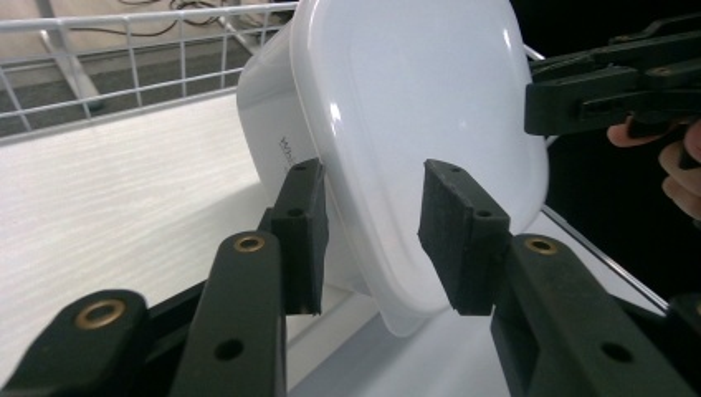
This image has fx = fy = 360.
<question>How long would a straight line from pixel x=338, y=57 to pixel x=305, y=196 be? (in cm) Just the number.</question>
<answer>5.2</answer>
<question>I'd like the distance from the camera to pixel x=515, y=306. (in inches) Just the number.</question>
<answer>2.6</answer>
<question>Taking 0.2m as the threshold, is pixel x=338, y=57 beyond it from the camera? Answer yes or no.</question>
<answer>no</answer>
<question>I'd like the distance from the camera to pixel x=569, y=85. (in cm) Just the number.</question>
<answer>14.1</answer>
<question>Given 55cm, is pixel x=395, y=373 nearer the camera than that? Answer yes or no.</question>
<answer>yes</answer>
